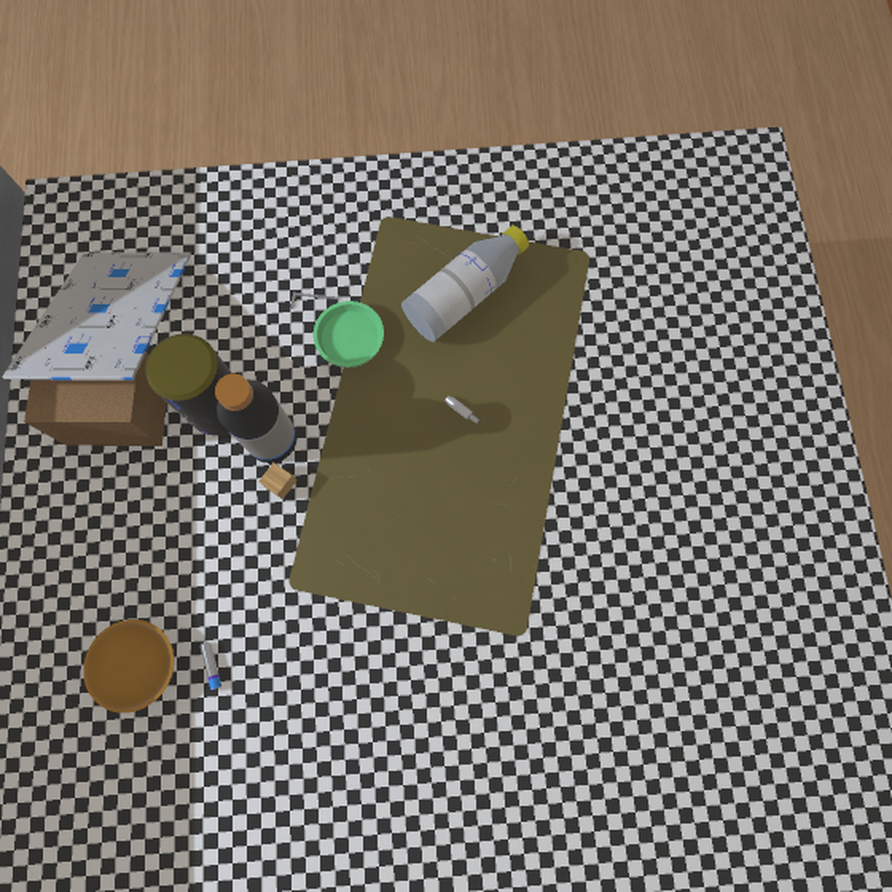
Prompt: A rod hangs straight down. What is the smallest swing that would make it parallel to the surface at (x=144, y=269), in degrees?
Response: 60

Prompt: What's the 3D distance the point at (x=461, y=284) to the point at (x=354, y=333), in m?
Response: 0.131

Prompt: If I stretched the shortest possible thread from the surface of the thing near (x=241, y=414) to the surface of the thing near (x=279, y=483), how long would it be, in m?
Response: 0.006

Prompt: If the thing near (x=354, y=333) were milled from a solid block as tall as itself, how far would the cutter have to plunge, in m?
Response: 0.011

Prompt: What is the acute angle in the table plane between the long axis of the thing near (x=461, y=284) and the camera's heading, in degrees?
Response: 48

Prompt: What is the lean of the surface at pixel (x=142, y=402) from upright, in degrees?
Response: 0

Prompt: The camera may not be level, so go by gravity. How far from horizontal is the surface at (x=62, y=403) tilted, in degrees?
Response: 0

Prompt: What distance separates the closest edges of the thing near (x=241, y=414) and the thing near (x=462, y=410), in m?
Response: 0.162

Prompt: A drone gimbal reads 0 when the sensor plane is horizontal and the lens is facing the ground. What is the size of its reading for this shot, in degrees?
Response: 16

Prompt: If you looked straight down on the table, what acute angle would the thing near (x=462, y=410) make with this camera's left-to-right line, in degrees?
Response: 39

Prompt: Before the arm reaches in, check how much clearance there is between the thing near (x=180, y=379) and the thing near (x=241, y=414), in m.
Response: 0.009

